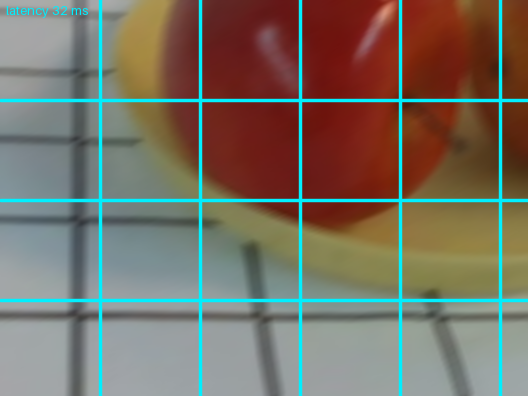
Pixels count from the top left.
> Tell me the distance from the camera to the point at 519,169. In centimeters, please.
roughly 37.2cm
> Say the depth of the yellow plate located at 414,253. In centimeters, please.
roughly 30.8cm
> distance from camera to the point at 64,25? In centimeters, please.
roughly 42.1cm
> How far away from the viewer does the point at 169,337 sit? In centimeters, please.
roughly 29.9cm
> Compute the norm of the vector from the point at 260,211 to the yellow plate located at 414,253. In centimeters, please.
roughly 4.3cm
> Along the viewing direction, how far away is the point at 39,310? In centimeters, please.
roughly 30.2cm
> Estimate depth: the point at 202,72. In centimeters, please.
roughly 30.4cm
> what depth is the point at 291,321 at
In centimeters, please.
roughly 30.9cm
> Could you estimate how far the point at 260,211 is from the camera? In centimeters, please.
roughly 31.3cm
